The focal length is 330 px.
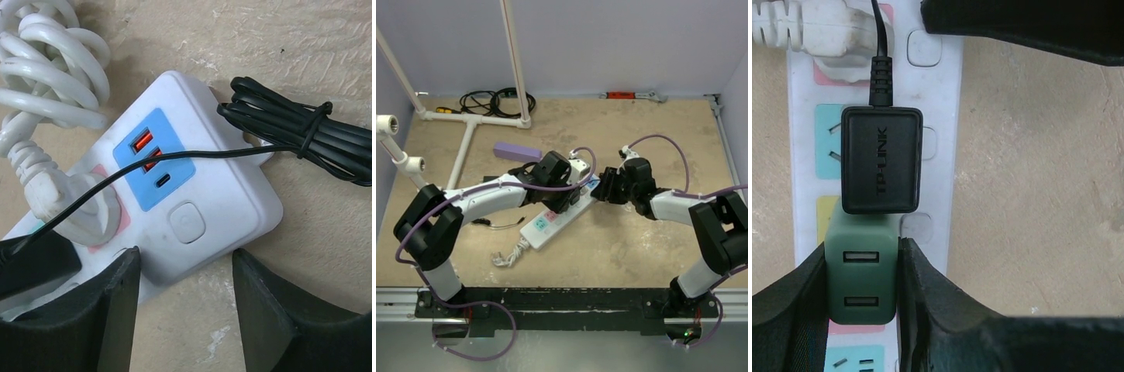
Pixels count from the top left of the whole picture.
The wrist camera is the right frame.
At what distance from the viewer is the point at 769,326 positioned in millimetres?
59

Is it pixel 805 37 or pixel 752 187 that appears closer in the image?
pixel 805 37

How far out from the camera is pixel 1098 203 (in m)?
0.23

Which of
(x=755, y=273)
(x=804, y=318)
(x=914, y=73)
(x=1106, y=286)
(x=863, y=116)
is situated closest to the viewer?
(x=804, y=318)

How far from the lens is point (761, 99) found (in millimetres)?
160

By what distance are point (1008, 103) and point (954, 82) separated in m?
0.05

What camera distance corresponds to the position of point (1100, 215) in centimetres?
22.8

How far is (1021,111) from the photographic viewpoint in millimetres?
197

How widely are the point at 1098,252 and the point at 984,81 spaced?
0.448 ft

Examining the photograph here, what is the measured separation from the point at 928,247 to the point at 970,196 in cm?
4.0

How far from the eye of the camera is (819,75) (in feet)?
0.48

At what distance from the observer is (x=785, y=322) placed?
0.214 ft

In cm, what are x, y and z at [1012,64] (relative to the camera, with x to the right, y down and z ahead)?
(3.9, -6.6, 19.0)

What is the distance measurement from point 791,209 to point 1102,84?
0.19 m

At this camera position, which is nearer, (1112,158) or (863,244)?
(863,244)

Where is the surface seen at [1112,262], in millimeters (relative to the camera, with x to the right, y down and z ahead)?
(114, 51, 240)

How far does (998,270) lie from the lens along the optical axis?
219 mm
